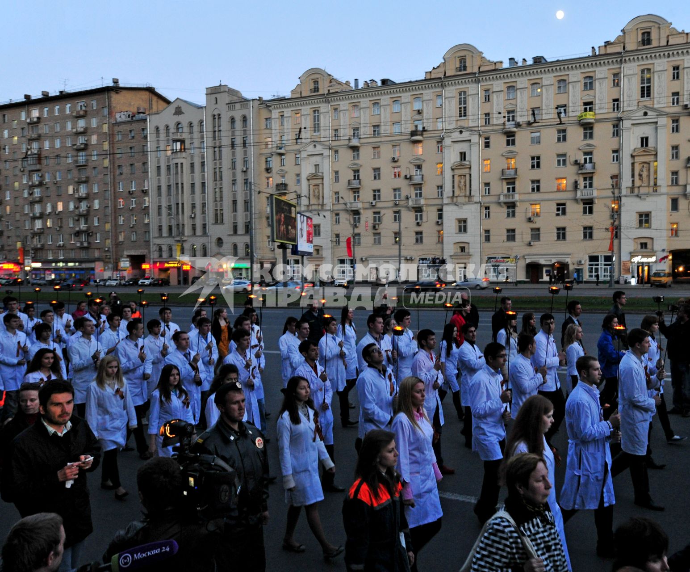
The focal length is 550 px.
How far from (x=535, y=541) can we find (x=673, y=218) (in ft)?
192

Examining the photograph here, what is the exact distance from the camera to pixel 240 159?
2692 inches

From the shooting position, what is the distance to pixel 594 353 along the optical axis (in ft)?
46.2

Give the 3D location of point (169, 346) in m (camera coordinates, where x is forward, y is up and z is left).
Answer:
(8.70, -0.96, 2.78)

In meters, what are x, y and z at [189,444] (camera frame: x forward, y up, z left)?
(3.47, -1.00, 0.98)

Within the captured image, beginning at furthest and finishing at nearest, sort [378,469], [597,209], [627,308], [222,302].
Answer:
[597,209] > [222,302] > [627,308] > [378,469]

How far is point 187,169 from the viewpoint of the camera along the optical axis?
7125 centimetres

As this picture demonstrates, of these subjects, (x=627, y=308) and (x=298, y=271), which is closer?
(x=627, y=308)

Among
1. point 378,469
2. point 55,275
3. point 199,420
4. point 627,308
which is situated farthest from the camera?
point 55,275

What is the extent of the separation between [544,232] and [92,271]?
60.3m

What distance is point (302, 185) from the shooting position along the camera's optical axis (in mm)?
66812

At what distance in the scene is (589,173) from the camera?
5528 cm

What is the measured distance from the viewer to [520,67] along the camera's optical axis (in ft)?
183

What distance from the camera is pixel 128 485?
658cm

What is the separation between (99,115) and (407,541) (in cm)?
8522

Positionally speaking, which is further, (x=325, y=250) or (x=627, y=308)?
(x=325, y=250)

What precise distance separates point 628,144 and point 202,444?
5977 centimetres

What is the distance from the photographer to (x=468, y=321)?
10727mm

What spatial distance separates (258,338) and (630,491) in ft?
19.0

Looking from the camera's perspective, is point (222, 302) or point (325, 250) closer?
point (222, 302)

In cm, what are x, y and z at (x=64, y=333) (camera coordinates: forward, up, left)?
(1183, -102, 605)

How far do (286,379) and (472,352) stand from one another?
304 centimetres

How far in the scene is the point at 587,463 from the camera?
471cm
